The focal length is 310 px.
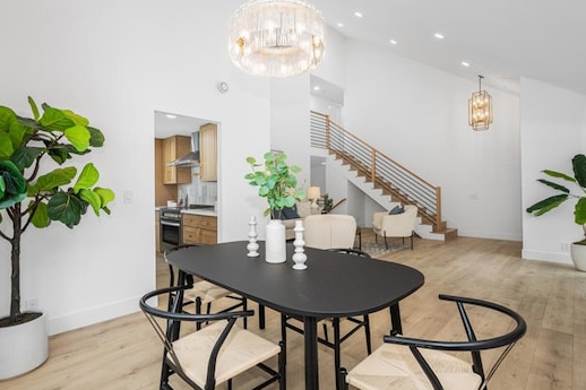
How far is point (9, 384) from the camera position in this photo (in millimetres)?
1912

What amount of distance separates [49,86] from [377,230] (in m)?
5.92

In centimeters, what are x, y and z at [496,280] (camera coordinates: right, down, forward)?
(267, 113, 409)

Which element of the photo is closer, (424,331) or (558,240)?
(424,331)

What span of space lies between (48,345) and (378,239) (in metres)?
6.35

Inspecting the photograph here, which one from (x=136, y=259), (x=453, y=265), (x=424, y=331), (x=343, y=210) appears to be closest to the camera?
(x=424, y=331)

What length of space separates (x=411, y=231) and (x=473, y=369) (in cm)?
516

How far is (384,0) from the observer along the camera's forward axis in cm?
421

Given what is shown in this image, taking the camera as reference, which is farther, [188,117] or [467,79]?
[467,79]

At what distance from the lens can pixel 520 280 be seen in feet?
13.3

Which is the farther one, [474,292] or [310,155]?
[310,155]

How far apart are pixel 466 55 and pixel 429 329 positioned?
14.9 ft

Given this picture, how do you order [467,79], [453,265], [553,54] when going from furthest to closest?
[467,79], [453,265], [553,54]

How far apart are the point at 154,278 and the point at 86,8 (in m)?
2.73

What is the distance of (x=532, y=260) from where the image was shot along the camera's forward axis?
5112 millimetres

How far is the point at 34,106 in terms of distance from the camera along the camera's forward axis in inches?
77.7

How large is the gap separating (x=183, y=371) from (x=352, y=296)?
790 mm

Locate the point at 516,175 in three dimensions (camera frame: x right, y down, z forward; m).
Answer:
(5.08, -0.44, 7.10)

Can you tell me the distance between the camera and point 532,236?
205 inches

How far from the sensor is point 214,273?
66.0 inches

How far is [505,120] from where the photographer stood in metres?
7.20

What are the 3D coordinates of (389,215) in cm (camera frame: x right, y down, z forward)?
(197, 42, 629)

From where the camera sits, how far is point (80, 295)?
275cm
